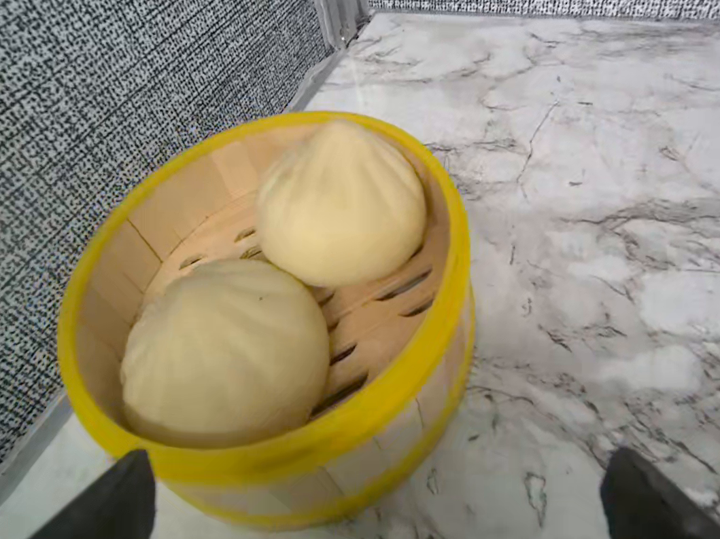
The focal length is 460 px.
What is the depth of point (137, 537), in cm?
8.9
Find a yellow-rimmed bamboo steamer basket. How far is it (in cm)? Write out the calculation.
Location: (451, 219)
Opposite edges: (172, 490), (396, 127)
Apparent span = √((396 − 172)² + (490 − 127)²) = 427 px
True span ≈ 15.0 cm
Distance from the camera = focal length × true span / apparent span = 460 × 15.0 / 427 = 16.2 cm
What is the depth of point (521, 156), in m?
0.284
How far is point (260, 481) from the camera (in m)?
0.124
